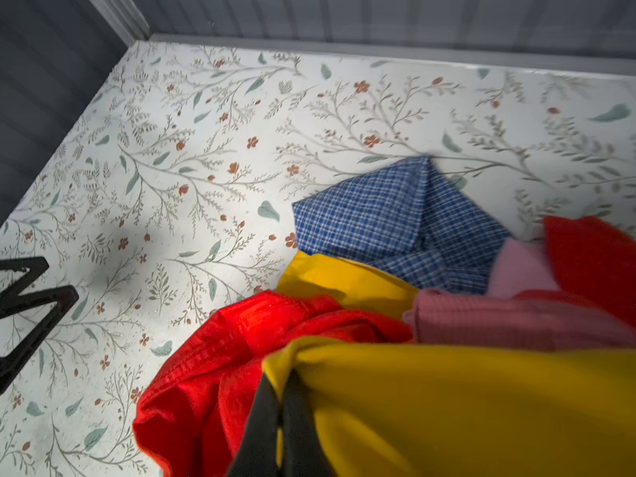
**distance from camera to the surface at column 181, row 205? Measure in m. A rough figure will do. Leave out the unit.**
0.32

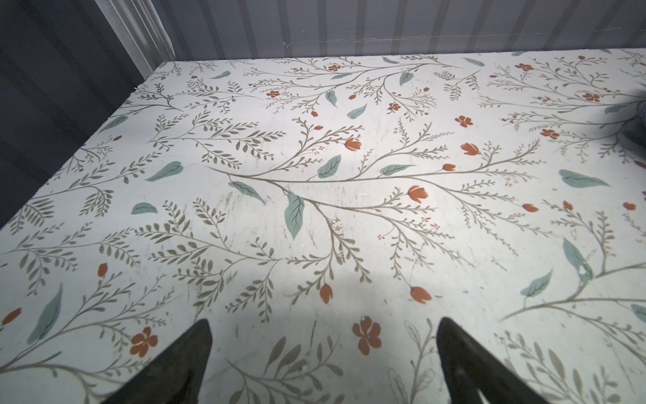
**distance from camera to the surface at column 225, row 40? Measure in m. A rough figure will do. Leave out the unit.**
0.36

